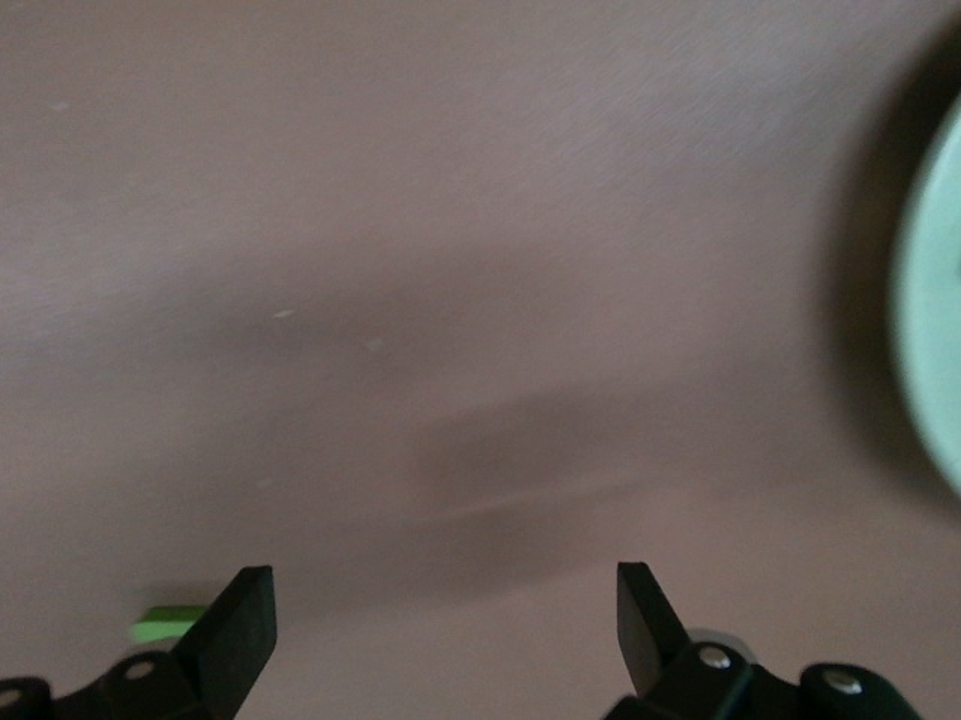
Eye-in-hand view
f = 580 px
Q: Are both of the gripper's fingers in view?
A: Yes, both fingers can be seen at the bottom of the photo.
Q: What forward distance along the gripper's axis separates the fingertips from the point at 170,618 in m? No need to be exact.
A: Around 0.04 m
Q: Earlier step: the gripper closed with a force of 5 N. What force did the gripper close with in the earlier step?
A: It closed with a force of 5 N.
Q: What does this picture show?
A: A black two-fingered gripper is held over a plain brownish surface, with part of a pale green rounded object at the right edge and a small bright green object by the left finger.
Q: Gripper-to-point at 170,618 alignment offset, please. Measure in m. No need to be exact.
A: 0.10 m to the left, then 0.04 m down
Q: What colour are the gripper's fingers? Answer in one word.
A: Black
